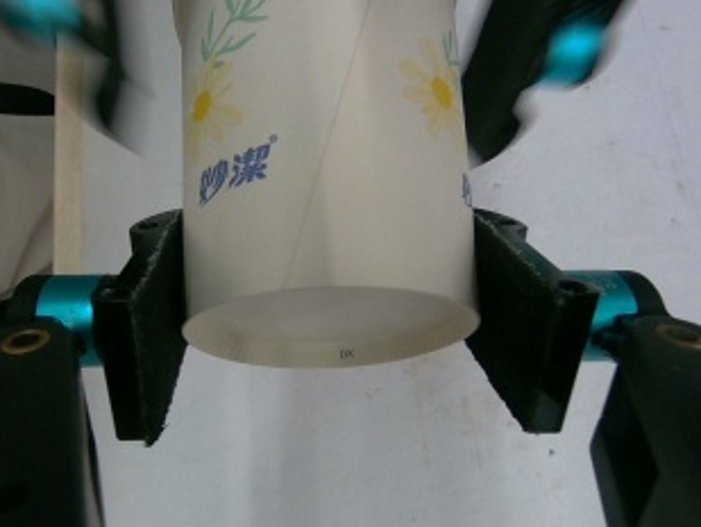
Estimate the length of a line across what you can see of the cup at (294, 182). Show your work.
Real size ≈ 4.5 cm
Endpoints: (185, 186), (464, 178)
Size in pixels = √((464 − 185)² + (186 − 178)²) = 279 px
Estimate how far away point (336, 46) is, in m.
0.070
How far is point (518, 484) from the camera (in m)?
0.208
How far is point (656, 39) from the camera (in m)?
0.269
